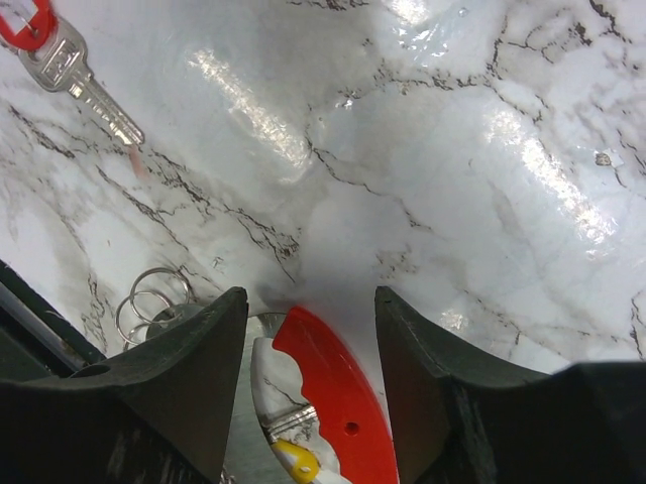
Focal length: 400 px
1. 0.04 meters forward along the gripper axis — would that still leave it short of the red-tagged key near (x=30, y=39)?
yep
2. lateral delta fingertips to the red-tagged key near (x=30, y=39)
I need it in m.
0.100 to the left
